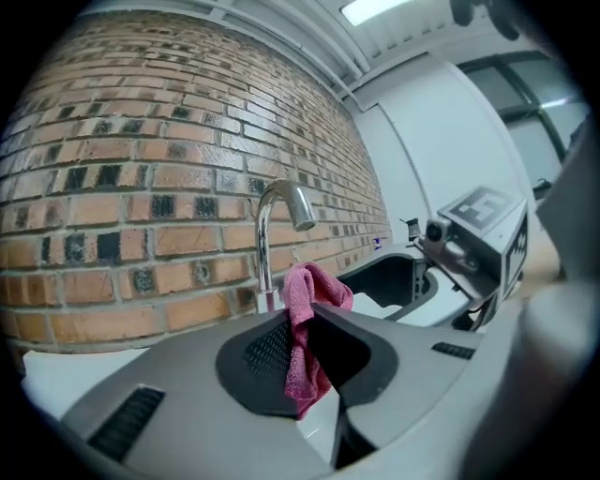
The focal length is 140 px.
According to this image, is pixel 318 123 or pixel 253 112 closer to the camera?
pixel 253 112

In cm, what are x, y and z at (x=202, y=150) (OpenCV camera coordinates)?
(-21.5, -19.0, 24.0)

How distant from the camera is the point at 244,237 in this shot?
287mm

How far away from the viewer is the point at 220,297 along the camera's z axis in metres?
0.231

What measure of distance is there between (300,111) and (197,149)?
1.870 ft

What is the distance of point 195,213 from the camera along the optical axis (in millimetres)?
225

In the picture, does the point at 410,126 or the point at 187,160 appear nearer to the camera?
the point at 187,160

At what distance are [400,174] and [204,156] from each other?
5.028 feet

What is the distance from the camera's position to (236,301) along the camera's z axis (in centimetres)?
25.0

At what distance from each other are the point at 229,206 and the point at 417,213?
1462 millimetres

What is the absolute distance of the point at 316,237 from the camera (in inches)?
17.63

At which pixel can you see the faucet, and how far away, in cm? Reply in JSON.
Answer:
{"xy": [263, 236], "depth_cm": 22.7}

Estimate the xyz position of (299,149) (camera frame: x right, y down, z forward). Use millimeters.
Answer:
(-7, -329, 474)

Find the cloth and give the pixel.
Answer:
(303, 328)

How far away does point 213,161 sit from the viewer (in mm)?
257

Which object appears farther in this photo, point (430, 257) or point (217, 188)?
point (217, 188)

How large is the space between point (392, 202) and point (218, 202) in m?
1.464

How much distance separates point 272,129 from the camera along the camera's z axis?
1.299 ft

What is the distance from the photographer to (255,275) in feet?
0.947
